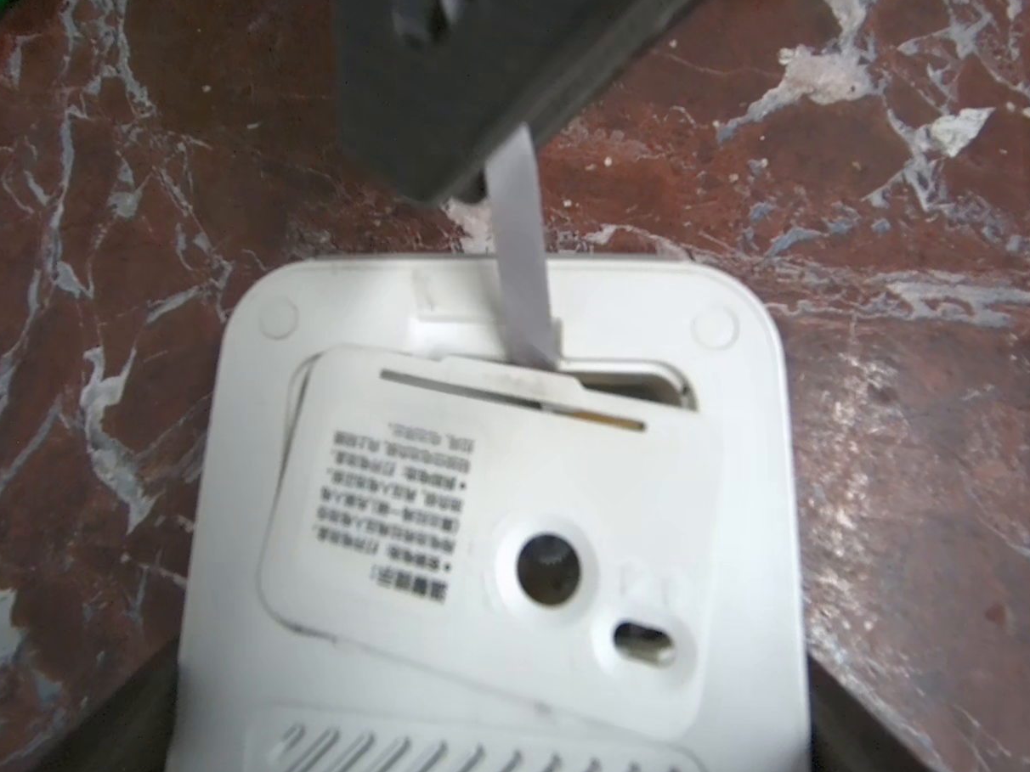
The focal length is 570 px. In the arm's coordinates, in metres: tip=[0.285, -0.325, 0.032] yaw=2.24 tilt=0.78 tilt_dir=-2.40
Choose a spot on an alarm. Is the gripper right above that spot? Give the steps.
Alarm: at (494, 533)
Spot straight below the gripper: (476, 658)
Error right in the image ~ 0.004 m
Error up in the image ~ 0.020 m
Image right, in the arm's axes = (cos(yaw), sin(yaw)) = (cos(2.24), sin(2.24)) = (-0.620, 0.784)
Image up, in the arm's axes = (-sin(yaw), cos(yaw)) = (-0.784, -0.620)
Move = error right * image right + error up * image up = 0.004 * (-0.620, 0.784) + 0.020 * (-0.784, -0.620) = (-0.018, -0.009) m
New position = tip + move = (0.285, -0.325) + (-0.018, -0.009) = (0.267, -0.334) m
Length of the move = sqrt((-0.018)**2 + (-0.009)**2) = 0.02012 m
Lined up (within 0.02 m)? 0.02012 >= 0.02, so no
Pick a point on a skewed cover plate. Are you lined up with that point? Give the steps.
Skewed cover plate: at (588, 498)
Spot straight below the gripper: (476, 658)
Error right in the image ~ 0.017 m
Error up in the image ~ 0.023 m
Image right, in the arm's axes = (cos(yaw), sin(yaw)) = (cos(2.24), sin(2.24)) = (-0.620, 0.784)
Image up, in the arm's axes = (-sin(yaw), cos(yaw)) = (-0.784, -0.620)
Move = error right * image right + error up * image up = 0.017 * (-0.620, 0.784) + 0.023 * (-0.784, -0.620) = (-0.029, -0.001) m
New position = tip + move = (0.285, -0.325) + (-0.029, -0.001) = (0.256, -0.326) m
Length of the move = sqrt((-0.029)**2 + (-0.001)**2) = 0.029 m
Lined up (within 0.02 m)? 0.029 >= 0.02, so no
